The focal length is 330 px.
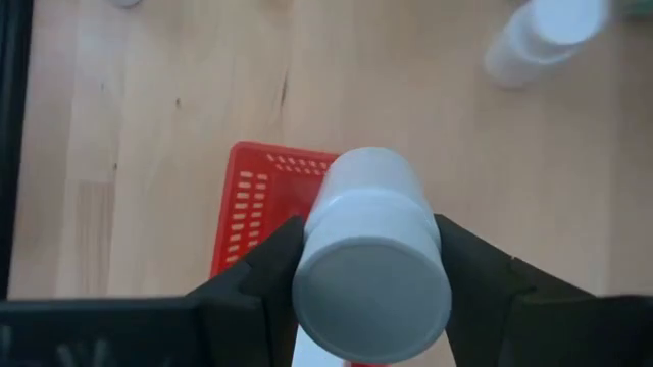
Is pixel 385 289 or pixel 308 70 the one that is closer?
pixel 385 289

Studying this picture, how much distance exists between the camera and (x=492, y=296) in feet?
0.20

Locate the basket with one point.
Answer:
(263,199)

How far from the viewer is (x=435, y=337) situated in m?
0.08

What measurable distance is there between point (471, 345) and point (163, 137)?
0.877 feet

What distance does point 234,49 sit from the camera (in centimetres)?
26.5

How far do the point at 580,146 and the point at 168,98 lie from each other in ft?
1.04

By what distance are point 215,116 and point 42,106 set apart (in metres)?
0.16

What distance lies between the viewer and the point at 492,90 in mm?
243

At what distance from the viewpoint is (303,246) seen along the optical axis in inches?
3.51

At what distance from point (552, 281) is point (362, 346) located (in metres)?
0.04

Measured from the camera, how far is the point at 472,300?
0.07 metres

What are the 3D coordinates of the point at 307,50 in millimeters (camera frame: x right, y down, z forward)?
(-14, -104, 258)

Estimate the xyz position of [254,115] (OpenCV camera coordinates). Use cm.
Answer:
(-5.6, -5.4, 26.1)

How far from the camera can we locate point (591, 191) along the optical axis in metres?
0.23

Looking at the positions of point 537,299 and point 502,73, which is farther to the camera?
point 502,73

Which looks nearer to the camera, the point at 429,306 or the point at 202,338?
the point at 202,338

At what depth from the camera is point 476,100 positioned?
0.800 feet
